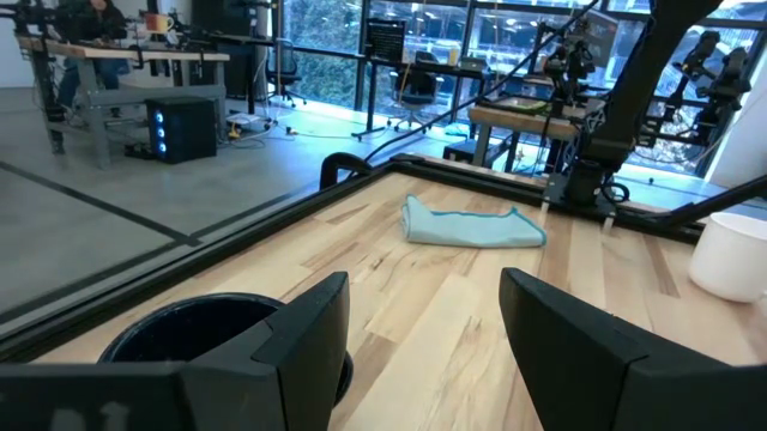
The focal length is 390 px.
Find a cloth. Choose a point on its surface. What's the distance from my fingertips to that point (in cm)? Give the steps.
Where the fingertips would meet: pixel (423, 287), depth ~ 11.0 cm
Cloth: pixel (459, 229), depth ~ 55.8 cm
Forward = object depth - fingertip depth = 55.8 - 11.0 = 44.8 cm
Right of the fingertips ~ 9.3 cm
Down from the fingertips ~ -0.5 cm
Straight-line distance = sqrt(forward**2 + right**2 + down**2) = sqrt(44.8**2 + 9.3**2 + (-0.5)**2) = 45.8 cm
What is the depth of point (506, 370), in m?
0.332
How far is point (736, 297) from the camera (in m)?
0.477
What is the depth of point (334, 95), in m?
4.787
